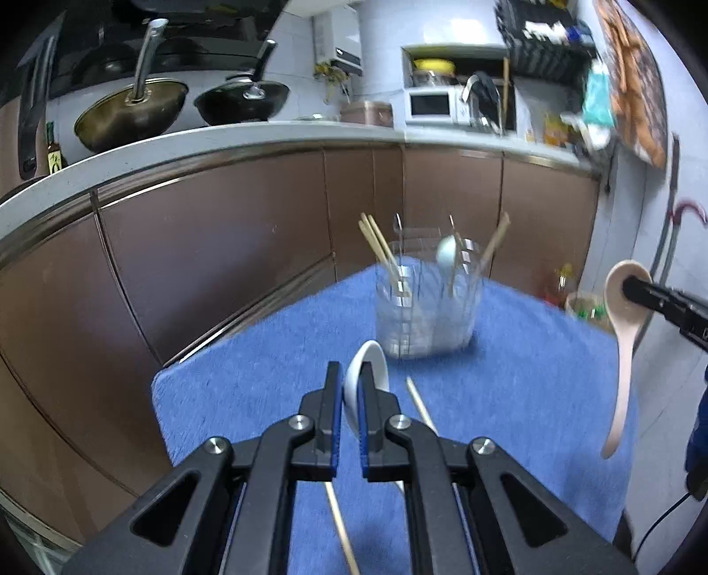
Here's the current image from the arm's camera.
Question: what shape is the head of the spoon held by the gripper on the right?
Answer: It's a rounded oval.

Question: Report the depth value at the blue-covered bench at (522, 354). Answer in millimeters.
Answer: Close to 339 mm.

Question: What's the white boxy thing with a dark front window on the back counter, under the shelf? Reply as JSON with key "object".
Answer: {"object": "microwave"}

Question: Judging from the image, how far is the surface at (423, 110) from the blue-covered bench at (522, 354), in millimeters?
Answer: Around 1617 mm, point to point.

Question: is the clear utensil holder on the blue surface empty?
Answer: No, it has chopsticks and other utensils in it.

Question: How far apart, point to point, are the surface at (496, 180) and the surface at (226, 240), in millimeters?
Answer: That's roughly 1036 mm.

